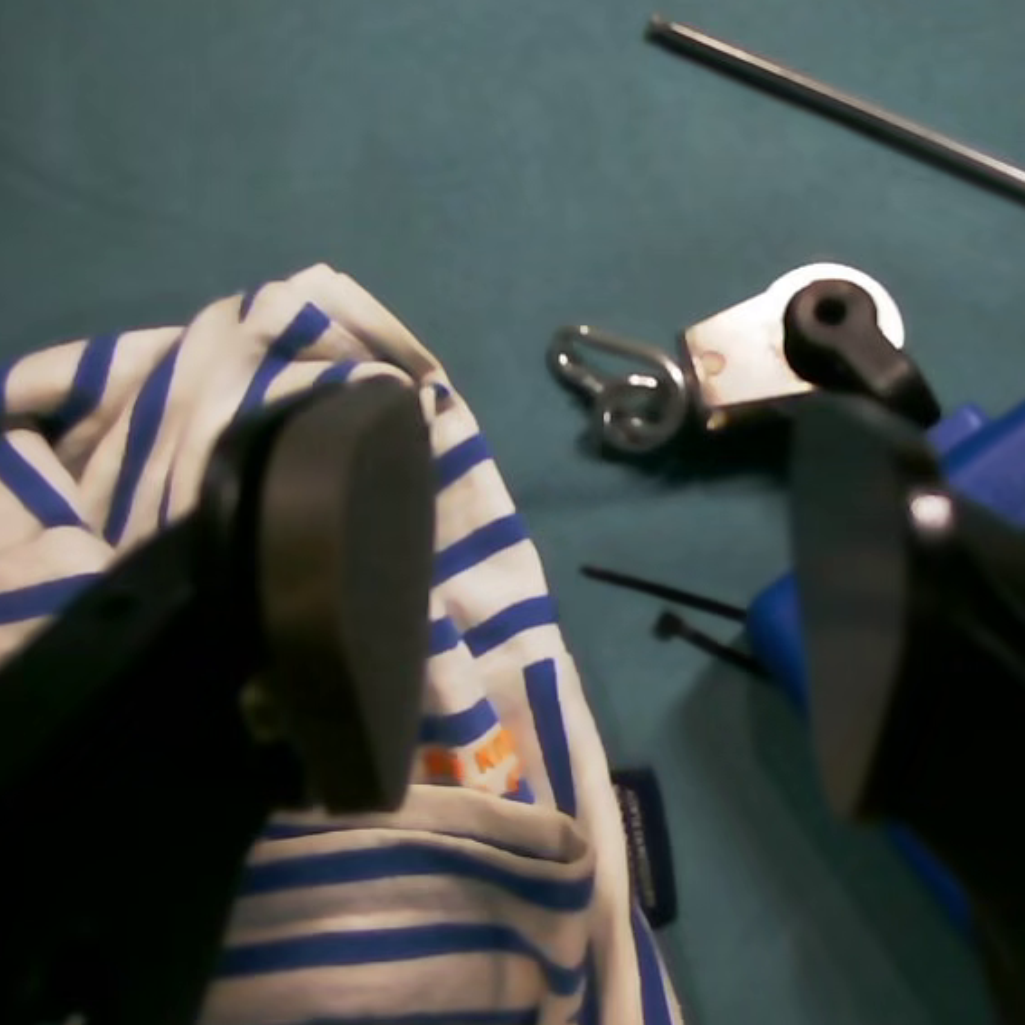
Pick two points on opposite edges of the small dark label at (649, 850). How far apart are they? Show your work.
Real span ≈ 3.2 cm
Endpoints: (632, 767), (665, 924)
Apparent span = √((665 - 632)² + (924 - 767)²) = 160 px
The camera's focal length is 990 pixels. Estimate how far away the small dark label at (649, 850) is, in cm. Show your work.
Distance from the camera = focal length × real span / apparent span = 990 × 3.2 / 160 = 19.8 cm
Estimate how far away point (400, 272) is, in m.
0.231
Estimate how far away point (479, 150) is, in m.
0.234
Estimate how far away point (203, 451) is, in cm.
20.0
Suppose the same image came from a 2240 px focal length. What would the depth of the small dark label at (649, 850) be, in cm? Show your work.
Distance from the camera = focal length × real span / apparent span = 2240 × 3.2 / 160 = 44.8 cm
